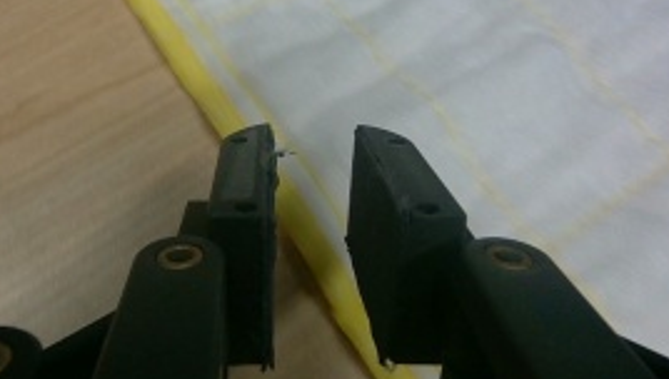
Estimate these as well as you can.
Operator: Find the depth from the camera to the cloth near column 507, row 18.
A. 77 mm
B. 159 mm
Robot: B
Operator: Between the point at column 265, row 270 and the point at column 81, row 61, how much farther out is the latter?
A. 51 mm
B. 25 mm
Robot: A
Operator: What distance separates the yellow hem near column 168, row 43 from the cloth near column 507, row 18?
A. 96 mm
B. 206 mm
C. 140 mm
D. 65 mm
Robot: A
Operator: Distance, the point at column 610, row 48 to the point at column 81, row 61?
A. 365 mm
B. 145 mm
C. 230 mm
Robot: B
